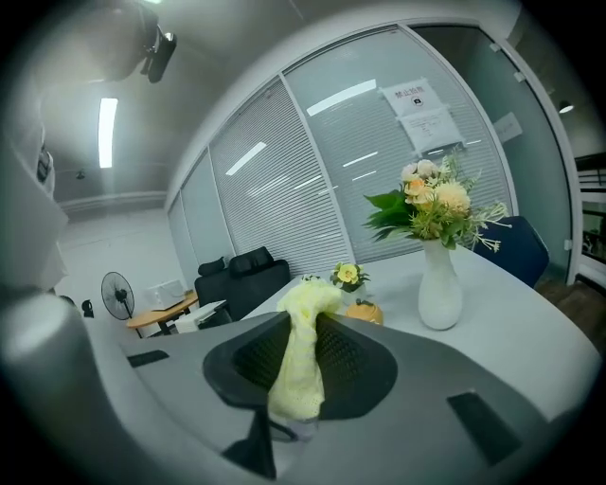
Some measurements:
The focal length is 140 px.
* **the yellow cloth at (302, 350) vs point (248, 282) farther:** Point (248, 282).
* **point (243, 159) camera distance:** 114.2 centimetres.
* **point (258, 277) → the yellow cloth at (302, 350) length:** 99.7 centimetres.
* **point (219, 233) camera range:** 149.3 centimetres.
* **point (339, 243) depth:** 89.2 centimetres.
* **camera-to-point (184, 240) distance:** 211.1 centimetres.
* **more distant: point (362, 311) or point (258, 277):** Point (258, 277).
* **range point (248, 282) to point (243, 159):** 106.6 centimetres.
